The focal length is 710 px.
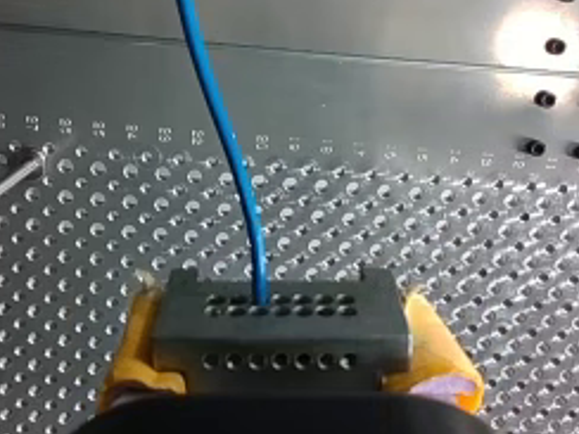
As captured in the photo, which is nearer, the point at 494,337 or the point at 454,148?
the point at 454,148

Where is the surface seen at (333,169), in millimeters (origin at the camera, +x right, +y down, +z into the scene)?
(27, -30, 446)

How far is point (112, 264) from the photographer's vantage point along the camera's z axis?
46.0 cm

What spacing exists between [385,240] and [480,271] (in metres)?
0.07

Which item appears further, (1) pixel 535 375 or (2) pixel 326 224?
(1) pixel 535 375

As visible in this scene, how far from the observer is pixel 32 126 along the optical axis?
43.1 cm

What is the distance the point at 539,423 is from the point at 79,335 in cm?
32.4

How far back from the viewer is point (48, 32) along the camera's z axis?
16.39 inches

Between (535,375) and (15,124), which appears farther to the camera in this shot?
(535,375)

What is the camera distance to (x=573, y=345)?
491mm

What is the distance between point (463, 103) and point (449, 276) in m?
0.11

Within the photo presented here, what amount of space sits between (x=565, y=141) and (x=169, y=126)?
0.797 feet

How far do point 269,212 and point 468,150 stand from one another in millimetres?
129

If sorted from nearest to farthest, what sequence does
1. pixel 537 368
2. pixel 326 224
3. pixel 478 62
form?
pixel 478 62
pixel 326 224
pixel 537 368

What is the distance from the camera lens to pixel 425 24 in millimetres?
421

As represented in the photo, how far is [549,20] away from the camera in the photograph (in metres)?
0.42

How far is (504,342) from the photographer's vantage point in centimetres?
48.7

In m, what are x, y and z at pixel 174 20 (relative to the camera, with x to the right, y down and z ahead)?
(-0.067, -0.115, 0.415)

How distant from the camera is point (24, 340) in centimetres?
47.4

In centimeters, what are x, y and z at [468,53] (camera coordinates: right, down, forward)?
(10.6, -9.7, 42.7)

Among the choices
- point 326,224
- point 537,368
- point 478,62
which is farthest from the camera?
point 537,368

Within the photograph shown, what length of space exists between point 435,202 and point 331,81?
10.2 centimetres

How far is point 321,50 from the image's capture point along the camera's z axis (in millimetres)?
424
